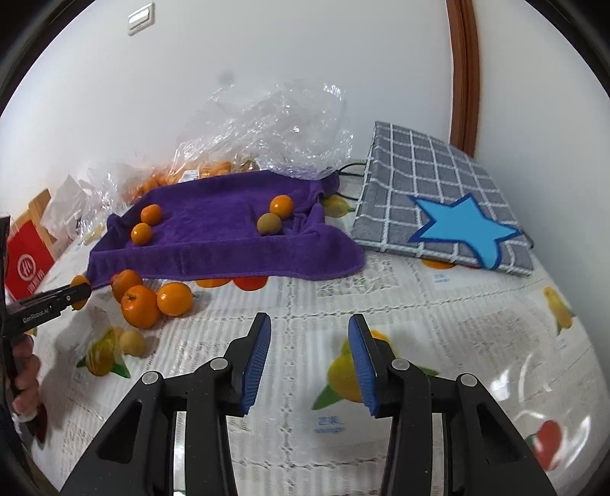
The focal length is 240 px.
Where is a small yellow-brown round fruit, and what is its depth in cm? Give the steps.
Location: (270, 224)
Edge pixels: (256, 225), (281, 222)
Size in the image = √((281 - 256)² + (225 - 222)²) = 25 px
Real size ≈ 2.9 cm
Distance from the camera = focal length × real size / size in the image = 240 × 2.9 / 25 = 27.8 cm
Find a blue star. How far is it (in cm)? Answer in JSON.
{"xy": [460, 221], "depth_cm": 24.9}
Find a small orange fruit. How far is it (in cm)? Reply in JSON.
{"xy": [174, 297], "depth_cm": 18.4}
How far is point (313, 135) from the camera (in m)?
0.360
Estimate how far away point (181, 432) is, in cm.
11.0
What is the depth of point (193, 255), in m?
0.221
